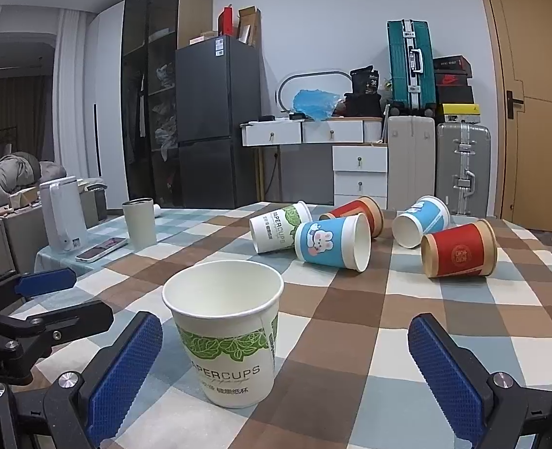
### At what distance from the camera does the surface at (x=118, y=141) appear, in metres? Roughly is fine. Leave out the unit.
3.00

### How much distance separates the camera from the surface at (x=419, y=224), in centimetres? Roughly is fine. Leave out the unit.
40

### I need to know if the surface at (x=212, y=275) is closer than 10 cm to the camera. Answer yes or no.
no

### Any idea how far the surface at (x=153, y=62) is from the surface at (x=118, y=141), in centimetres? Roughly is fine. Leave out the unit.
102

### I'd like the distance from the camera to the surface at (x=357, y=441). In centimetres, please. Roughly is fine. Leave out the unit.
13

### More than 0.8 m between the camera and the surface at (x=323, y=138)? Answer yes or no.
yes

